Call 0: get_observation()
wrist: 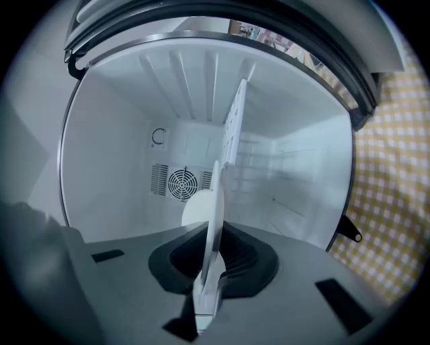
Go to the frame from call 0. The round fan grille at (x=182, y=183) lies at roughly 0.266 m from the camera.
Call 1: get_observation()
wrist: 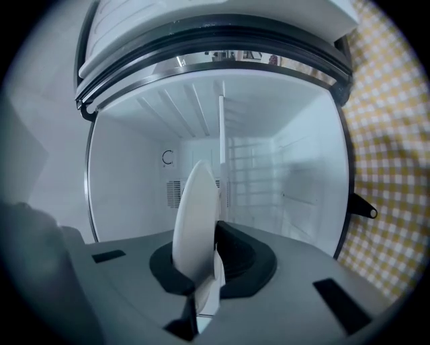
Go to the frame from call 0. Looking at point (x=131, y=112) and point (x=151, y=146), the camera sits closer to point (x=131, y=112).
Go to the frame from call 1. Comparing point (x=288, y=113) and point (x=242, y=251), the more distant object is point (x=288, y=113).
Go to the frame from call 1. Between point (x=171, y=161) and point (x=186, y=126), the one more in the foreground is point (x=186, y=126).
